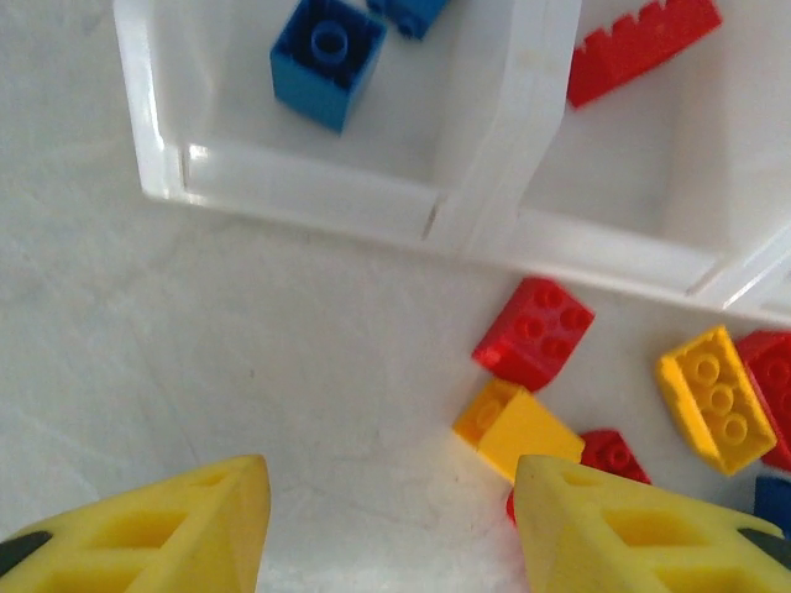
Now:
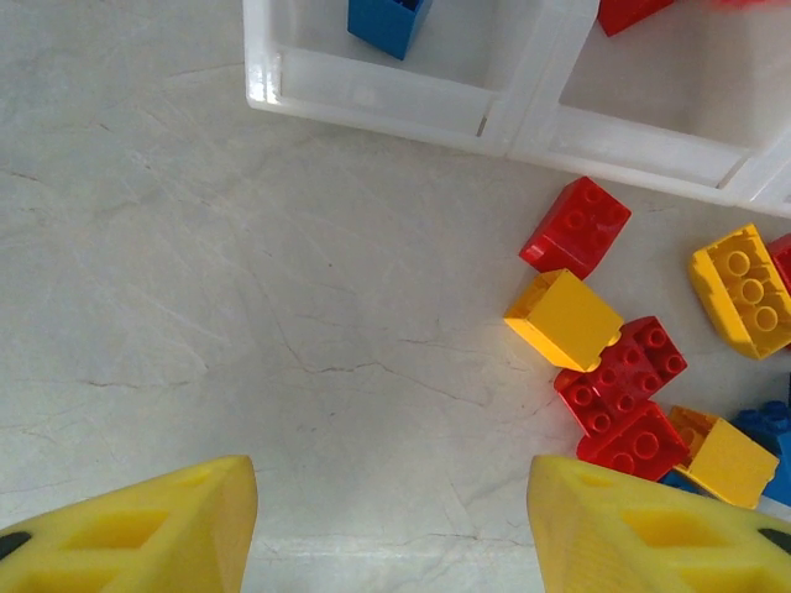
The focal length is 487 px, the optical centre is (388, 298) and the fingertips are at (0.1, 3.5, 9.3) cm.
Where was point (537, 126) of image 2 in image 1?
[492, 229]
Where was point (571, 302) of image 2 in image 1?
[527, 421]
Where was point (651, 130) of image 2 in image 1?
[620, 235]
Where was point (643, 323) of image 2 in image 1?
[605, 437]
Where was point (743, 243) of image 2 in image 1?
[713, 348]
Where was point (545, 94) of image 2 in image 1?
[503, 198]
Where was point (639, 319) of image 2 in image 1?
[601, 430]
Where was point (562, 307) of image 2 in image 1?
[517, 427]
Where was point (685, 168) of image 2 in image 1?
[655, 274]
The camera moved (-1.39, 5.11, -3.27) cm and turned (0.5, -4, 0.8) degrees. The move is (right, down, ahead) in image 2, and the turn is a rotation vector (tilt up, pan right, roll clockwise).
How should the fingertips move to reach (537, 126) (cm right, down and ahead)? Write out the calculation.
Same point in image 1: (492, 229)
Lens distortion: small
Corrected for the turn = (492, 229) rotated by (-0.5, 4, -0.8) degrees = (527, 230)
Disparity in y = 230 - 126 = 104 px
Pixels from centre = 230 - 298 = -68 px
Depth = (focal length * move down - pixels from centre * move ahead) / disparity = (487 * 5.11 - (-68) * (-3.27)) / 104 = (2488.57 - 222.36) / 104 = 2266.21 / 104 = 21.8 cm
Right of the camera = (x - centre x) * depth / focal length = (537 - 388) * 21.8 / 487 = 6.7 cm
Down from the camera = (y - centre y) * depth / focal length = (126 - 298) * 21.8 / 487 = -7.7 cm
From the fingertips = (right, down, depth) - fingertips = (6.7, -7.7, 21.8) - (0.1, 3.5, 9.3) = (6.6, -11.2, 12.5) cm
Would closing now pinch that exact spot? no
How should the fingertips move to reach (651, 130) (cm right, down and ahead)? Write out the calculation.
Same point in image 1: (620, 235)
Lens distortion: small
Corrected for the turn = (620, 235) rotated by (-0.5, 4, -0.8) degrees = (662, 233)
Disparity in y = 233 - 130 = 103 px
Pixels from centre = 233 - 298 = -65 px
Depth = (focal length * move down - pixels from centre * move ahead) / disparity = (487 * 5.11 - (-65) * (-3.27)) / 103 = (2488.57 - 212.55) / 103 = 2276.02 / 103 = 22.1 cm
Right of the camera: about 12.1 cm
Down from the camera: about -7.7 cm
From the fingertips = (right, down, depth) - fingertips = (12.1, -7.7, 22.1) - (0.1, 3.5, 9.3) = (12.0, -11.2, 12.8) cm
Would closing now pinch that exact spot? no
